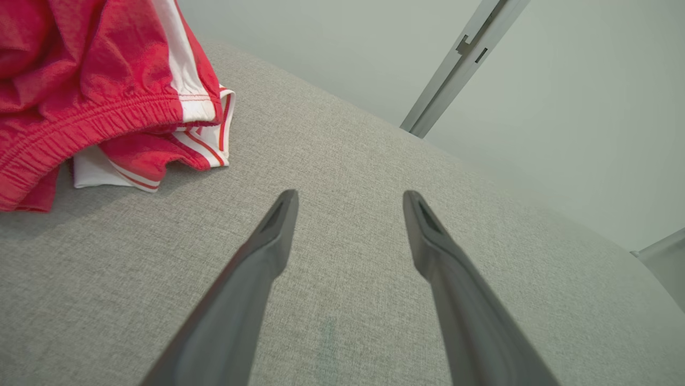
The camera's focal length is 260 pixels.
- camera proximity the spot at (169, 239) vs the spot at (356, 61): spot at (169, 239)
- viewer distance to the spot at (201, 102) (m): 0.173
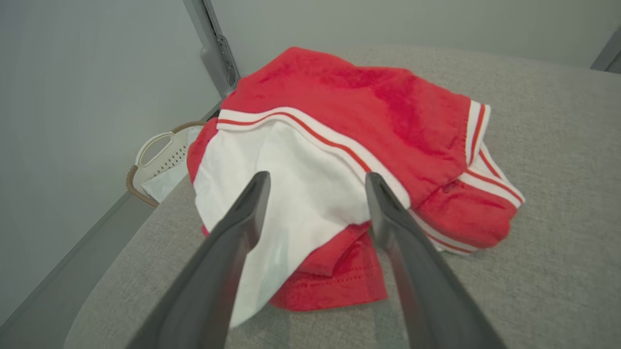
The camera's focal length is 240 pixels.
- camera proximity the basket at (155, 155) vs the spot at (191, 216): spot at (191, 216)
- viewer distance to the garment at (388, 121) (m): 0.159
